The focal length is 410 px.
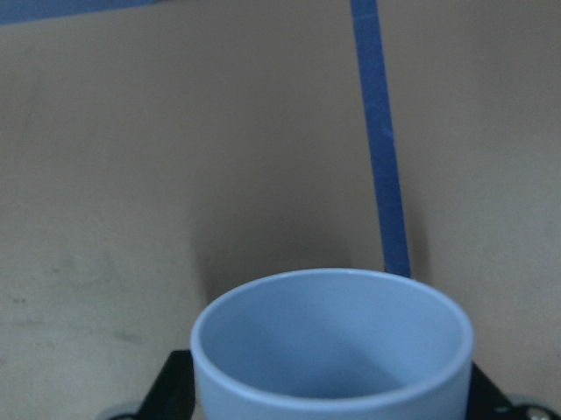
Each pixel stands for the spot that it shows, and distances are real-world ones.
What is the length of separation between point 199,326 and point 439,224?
0.324 ft

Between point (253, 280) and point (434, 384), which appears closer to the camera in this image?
point (434, 384)

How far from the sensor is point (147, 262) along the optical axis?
0.15 meters

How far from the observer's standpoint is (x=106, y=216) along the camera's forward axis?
150 mm

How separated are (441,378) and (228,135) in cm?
10.8

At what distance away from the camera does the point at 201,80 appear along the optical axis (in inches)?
5.80

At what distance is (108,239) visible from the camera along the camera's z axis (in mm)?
151

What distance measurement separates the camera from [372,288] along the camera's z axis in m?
0.15

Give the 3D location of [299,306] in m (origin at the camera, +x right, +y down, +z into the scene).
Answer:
(0.007, 0.035, 0.150)

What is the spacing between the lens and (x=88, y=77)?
0.14 meters

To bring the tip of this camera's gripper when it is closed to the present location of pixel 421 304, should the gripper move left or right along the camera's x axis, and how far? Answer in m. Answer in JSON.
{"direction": "right", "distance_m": 0.039}

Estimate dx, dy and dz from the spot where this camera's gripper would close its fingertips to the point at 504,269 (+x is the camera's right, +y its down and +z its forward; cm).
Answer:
(7.8, -3.4, 0.3)

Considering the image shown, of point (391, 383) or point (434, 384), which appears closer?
point (434, 384)

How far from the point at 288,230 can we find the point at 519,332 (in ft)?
0.34

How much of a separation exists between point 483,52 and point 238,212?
0.11 m

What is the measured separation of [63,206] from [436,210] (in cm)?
14.0

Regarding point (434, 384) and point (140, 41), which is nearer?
point (434, 384)

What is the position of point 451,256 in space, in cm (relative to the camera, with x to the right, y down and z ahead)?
(6.7, 1.8, 16.1)

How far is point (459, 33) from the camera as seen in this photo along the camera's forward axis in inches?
5.99

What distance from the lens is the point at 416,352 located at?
14.6 cm

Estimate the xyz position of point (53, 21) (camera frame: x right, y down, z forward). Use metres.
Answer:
(-0.080, -0.066, 0.141)

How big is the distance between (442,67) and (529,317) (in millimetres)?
107

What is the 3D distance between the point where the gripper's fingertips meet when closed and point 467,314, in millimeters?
65

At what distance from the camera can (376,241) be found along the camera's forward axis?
0.520ft
